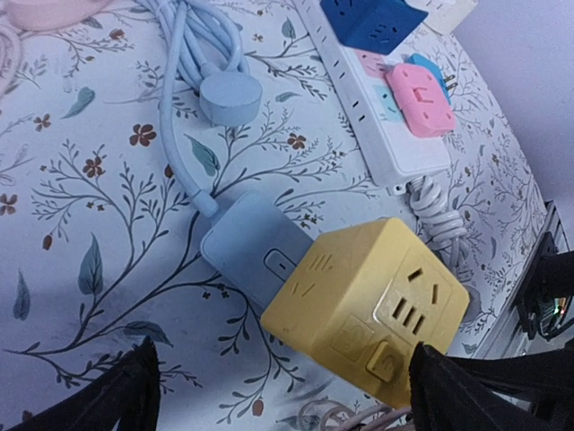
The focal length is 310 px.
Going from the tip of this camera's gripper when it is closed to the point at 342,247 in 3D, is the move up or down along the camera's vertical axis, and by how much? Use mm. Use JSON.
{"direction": "up", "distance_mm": 37}

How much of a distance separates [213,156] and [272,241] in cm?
6.9

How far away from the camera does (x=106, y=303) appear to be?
136 millimetres

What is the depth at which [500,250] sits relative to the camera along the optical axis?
29.2 cm

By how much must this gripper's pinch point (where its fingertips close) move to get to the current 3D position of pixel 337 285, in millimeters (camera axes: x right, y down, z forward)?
(18, -26, 9)

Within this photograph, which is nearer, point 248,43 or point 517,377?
point 517,377

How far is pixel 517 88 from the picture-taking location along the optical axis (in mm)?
410

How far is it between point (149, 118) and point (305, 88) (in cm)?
12.4

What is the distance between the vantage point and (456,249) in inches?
8.84

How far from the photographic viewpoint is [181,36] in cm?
17.5

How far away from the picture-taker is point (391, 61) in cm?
24.6

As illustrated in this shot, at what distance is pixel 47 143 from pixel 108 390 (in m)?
0.15

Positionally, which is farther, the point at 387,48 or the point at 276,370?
the point at 387,48

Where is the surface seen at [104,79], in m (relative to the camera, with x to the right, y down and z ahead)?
(-0.119, -0.087, 0.166)

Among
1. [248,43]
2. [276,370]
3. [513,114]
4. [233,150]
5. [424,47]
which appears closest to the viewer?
[276,370]

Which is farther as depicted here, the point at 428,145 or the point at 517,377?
the point at 428,145

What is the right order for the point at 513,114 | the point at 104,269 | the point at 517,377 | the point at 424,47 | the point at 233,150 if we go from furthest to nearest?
the point at 513,114, the point at 424,47, the point at 233,150, the point at 104,269, the point at 517,377

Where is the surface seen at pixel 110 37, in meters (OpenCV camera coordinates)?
(-0.128, -0.128, 0.175)

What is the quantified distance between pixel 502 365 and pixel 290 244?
0.13m

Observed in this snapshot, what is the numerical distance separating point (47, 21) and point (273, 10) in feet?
0.66

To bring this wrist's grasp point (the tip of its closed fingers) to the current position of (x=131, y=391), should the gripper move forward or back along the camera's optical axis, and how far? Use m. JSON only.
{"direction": "back", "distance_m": 0.022}

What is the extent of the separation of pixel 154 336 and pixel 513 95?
62.3 cm

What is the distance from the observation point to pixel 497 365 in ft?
0.36

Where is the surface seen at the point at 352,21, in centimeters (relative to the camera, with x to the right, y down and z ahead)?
(5.4, -14.8, 20.5)

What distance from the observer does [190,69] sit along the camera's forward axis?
186mm

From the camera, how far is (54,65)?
6.00 inches

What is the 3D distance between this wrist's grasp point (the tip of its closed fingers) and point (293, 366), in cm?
8.3
